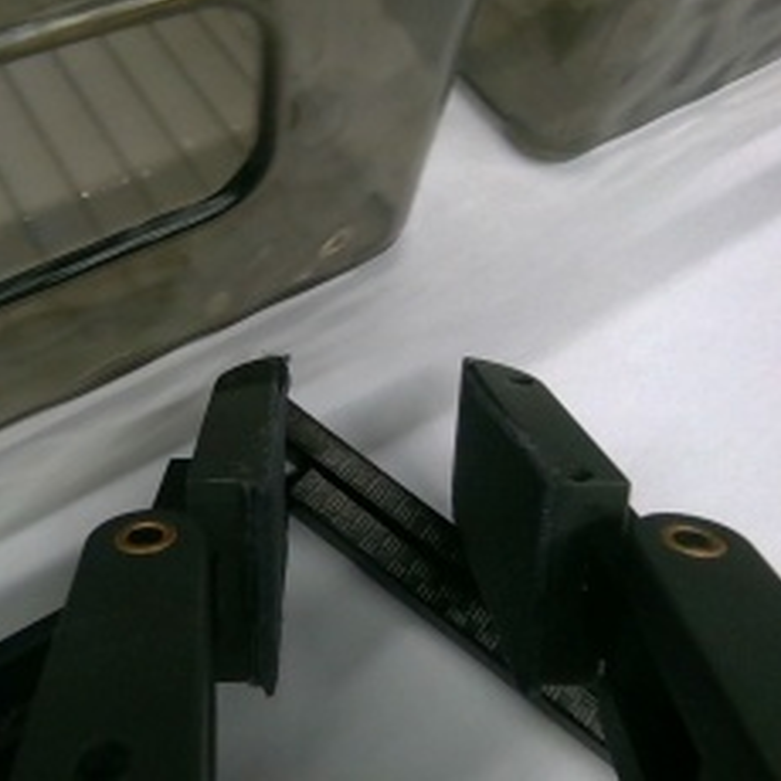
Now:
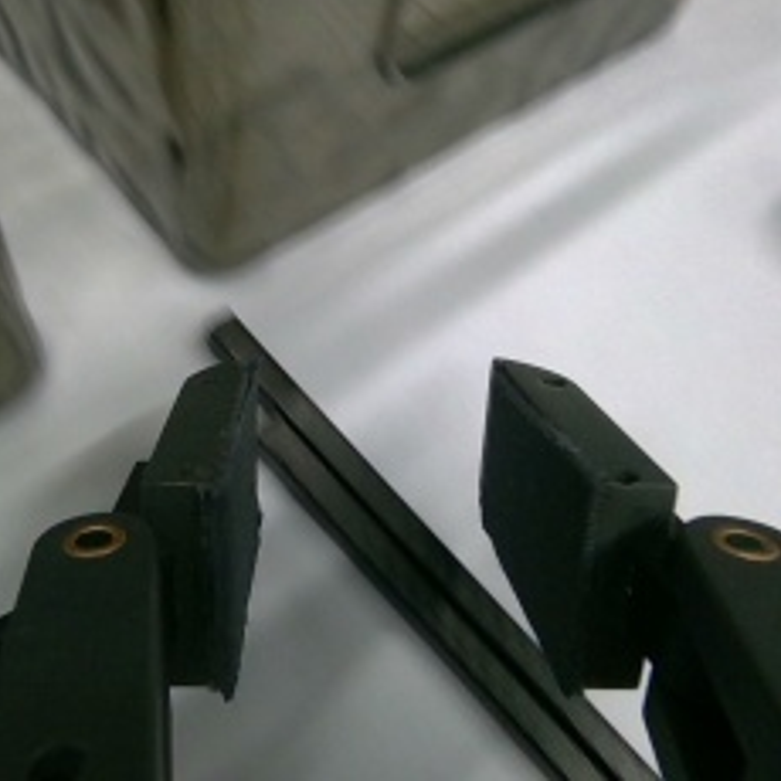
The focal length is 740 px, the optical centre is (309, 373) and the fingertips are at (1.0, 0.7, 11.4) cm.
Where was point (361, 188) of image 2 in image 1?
[686, 97]
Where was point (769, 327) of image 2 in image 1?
out of view
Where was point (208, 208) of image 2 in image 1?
[570, 86]
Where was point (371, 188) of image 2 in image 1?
[693, 100]
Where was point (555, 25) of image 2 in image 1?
out of view
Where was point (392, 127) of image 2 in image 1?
[746, 25]
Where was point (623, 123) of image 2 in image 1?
out of view
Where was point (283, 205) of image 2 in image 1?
[631, 94]
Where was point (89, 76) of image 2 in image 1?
out of view
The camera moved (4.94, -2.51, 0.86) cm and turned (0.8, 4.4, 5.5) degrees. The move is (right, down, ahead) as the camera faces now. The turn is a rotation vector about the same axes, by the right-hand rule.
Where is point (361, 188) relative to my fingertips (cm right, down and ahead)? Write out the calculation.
Match in image 1: (686, 97)
Lens distortion: small
Without the rotation = (686, 97) rotated by (-0.8, -4.4, -5.5) degrees = (589, 87)
Shift in x = 589 − 361 = 228 px
Pixels from centre = 589 − 309 = 280 px
Depth = (focal length × move right − pixels from centre × move ahead) / shift = (740 × 4.94 − 280 × 0.86) / 228 = (3655.6 − 240.8) / 228 = 3414.8 / 228 = 15.0 cm
Right of the camera = (x − centre x) × depth / focal length = (361 − 309) × 15.0 / 740 = 1.1 cm
Down from the camera = (y − centre y) × depth / focal length = (188 − 373) × 15.0 / 740 = -3.8 cm
Offset = (right, down, depth) − fingertips = (1.1, -3.8, 15.0) − (1.0, 0.7, 11.4) = (0.1, -4.5, 3.6) cm
Between the fingers? no
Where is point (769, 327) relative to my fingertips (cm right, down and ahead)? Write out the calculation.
Match in image 1: out of view, so can't triangulate
Depth ≈ 14.9 cm
Right of the camera = (x − centre x) × depth / focal length = (769 − 309) × 14.9 / 740 = 9.3 cm
Down from the camera = (y − centre y) × depth / focal length = (327 − 373) × 14.9 / 740 = -0.9 cm
Offset = (right, down, depth) − fingertips = (9.3, -0.9, 14.9) − (1.0, 0.7, 11.4) = (8.3, -1.6, 3.5) cm
Between the fingers? no
